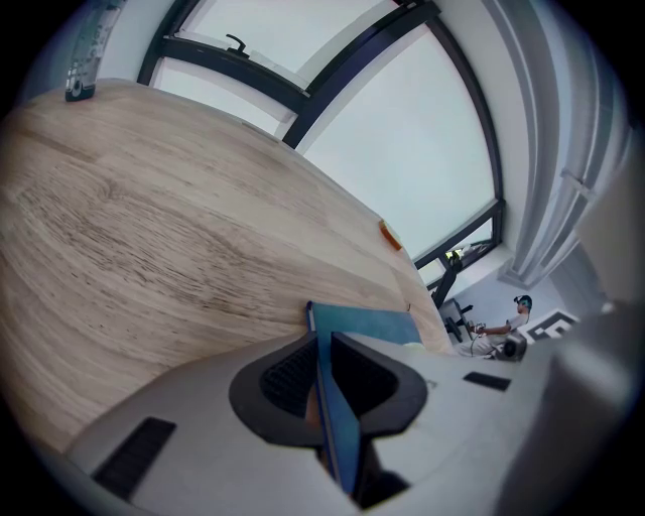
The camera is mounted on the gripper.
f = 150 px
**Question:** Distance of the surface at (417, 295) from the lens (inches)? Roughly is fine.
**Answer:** 14

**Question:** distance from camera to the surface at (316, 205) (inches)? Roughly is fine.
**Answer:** 10

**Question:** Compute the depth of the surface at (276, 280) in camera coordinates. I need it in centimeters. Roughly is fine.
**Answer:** 12

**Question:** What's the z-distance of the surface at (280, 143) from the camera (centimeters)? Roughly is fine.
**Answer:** 38

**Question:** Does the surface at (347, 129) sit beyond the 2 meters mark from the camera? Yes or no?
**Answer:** No.

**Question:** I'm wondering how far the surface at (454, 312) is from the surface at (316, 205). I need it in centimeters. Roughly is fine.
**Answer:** 255

